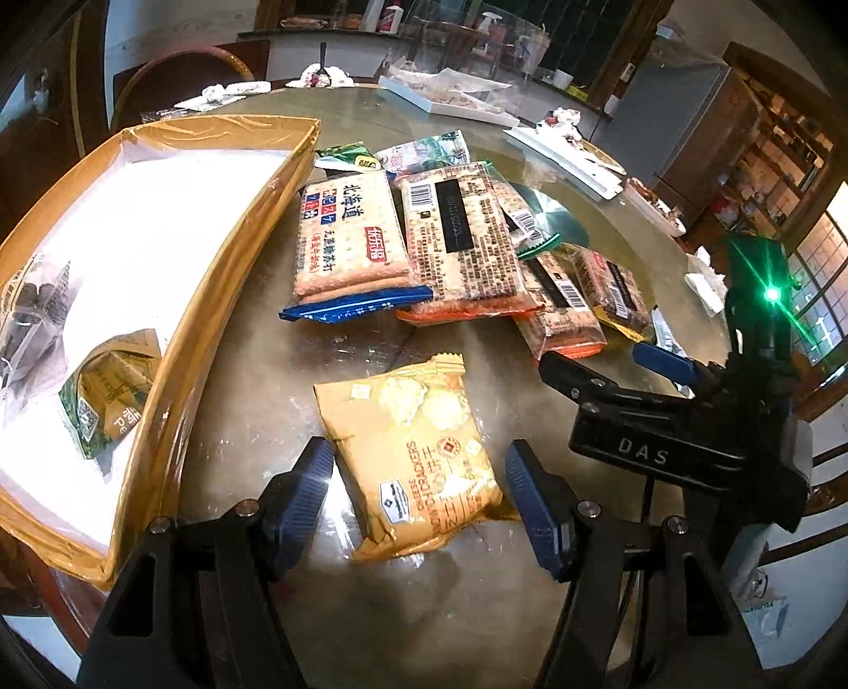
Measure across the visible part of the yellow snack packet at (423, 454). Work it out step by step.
True size ≈ 4.7 cm
Endpoints: (348, 473), (481, 440)
Size in pixels = √((481 − 348)² + (473 − 440)²) = 137 px
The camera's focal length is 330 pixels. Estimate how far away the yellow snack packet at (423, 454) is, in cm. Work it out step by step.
Distance from the camera = focal length × true size ÷ size in pixels = 330 × 4.7 ÷ 137 = 11.3 cm
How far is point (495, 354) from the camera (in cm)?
22.1
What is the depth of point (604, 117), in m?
1.225
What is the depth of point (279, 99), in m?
0.387
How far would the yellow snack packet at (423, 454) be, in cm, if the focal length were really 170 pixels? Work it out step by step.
Distance from the camera = focal length × true size ÷ size in pixels = 170 × 4.7 ÷ 137 = 5.8 cm
